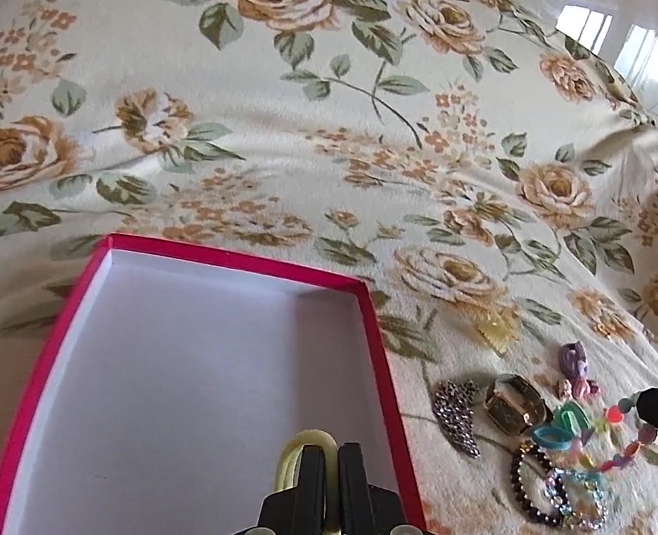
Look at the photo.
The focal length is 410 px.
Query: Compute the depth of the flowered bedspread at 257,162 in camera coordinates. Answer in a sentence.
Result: Its depth is about 51.4 centimeters.
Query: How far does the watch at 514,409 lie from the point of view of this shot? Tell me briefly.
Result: 28.2 centimeters from the camera.
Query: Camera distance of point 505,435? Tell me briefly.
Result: 28.2 centimeters.
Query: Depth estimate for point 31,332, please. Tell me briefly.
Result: Maybe 22.4 centimeters.
